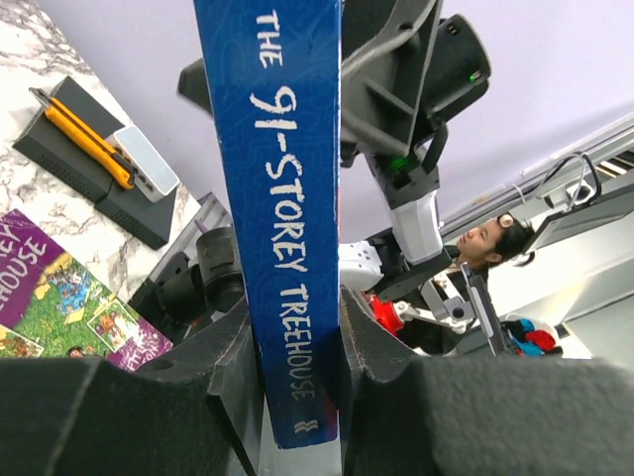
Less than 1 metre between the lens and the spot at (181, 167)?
Yep.
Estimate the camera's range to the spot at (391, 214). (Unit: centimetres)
Depth: 44.2 centimetres.
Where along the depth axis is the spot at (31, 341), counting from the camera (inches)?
It's about 12.1 inches away.
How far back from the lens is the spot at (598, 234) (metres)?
It's 2.526 metres away.
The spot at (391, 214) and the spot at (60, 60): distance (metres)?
My estimate is 0.530 metres.
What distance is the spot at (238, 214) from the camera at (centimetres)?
8.5 centimetres, roughly.
